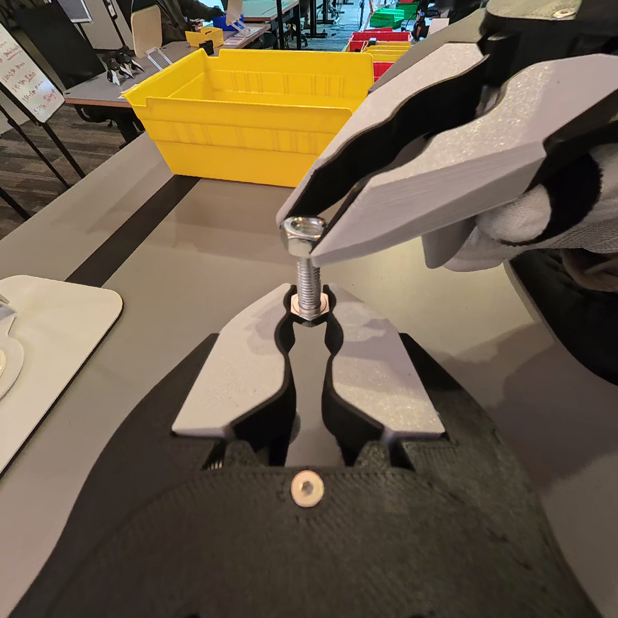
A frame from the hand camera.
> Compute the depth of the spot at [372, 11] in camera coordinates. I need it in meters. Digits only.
2.470
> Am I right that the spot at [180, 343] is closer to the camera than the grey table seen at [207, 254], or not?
yes
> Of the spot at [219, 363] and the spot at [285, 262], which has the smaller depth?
spot at [219, 363]
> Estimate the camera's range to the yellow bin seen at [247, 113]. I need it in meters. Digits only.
0.295
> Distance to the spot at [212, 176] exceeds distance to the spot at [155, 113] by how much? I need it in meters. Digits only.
0.065
